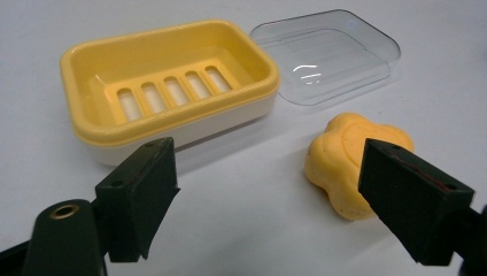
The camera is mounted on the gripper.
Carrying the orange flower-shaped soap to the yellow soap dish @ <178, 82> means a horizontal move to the left in the frame.
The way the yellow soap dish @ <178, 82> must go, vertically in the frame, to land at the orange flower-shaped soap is down.
